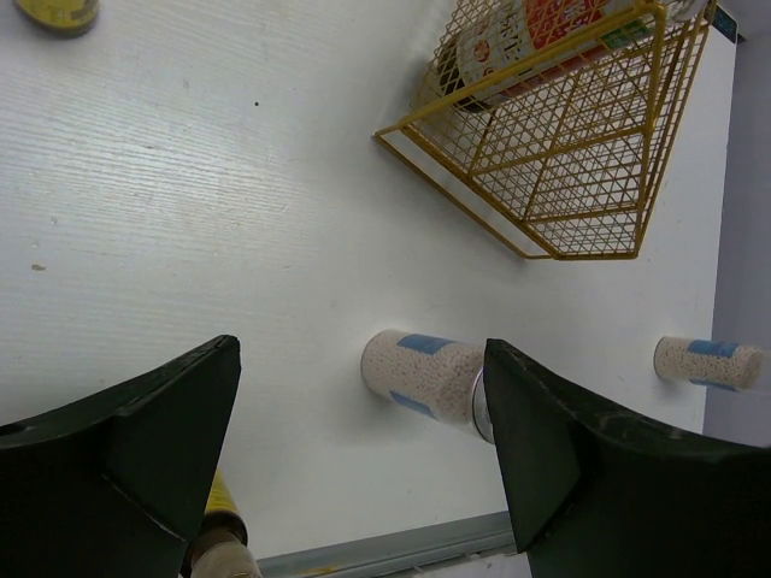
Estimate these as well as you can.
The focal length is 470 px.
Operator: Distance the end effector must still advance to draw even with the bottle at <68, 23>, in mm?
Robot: 208
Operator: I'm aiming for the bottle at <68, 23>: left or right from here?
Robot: left
